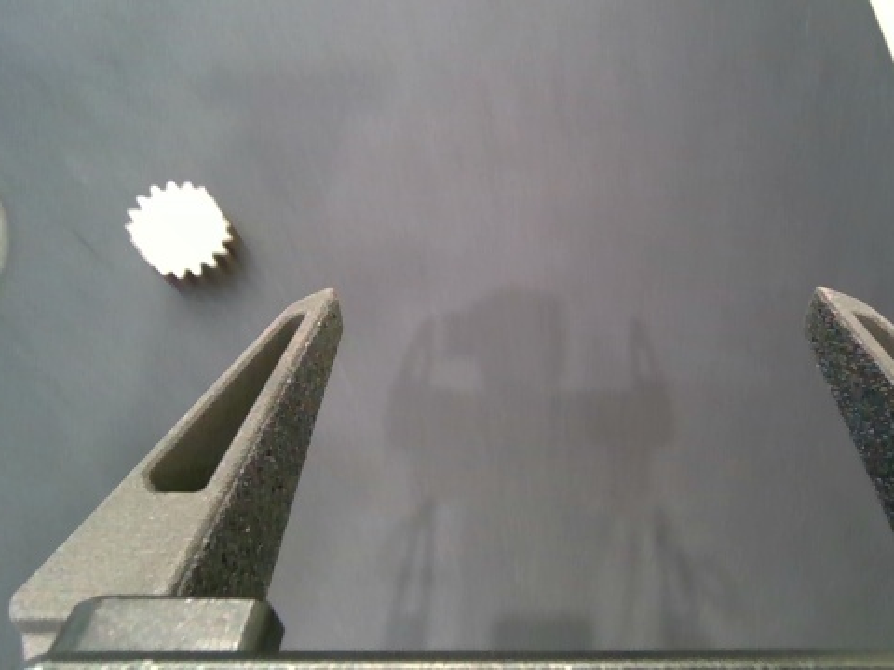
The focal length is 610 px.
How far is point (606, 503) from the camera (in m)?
0.27
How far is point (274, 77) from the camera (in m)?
0.36
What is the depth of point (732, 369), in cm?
30.0
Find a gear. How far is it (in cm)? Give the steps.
Pixel: (181, 235)
Endpoints: (144, 259), (219, 206)
Size in the image = √((219 - 144)² + (259 - 206)²) = 92 px
Actual size ≈ 4.2 cm
Distance = focal length · actual size / size in the image = 610 · 4.2 / 92 = 27.8 cm
